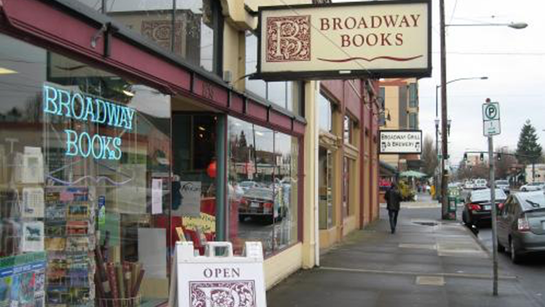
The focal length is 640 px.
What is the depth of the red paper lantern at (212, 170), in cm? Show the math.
Opposite edges: (211, 160), (211, 178)
Actual size ≈ 23.2 cm
Size in pixels = 178 − 160 = 18 px
Distance = focal length × actual size ÷ size in pixels = 640 × 23.2 ÷ 18 = 824.9 cm
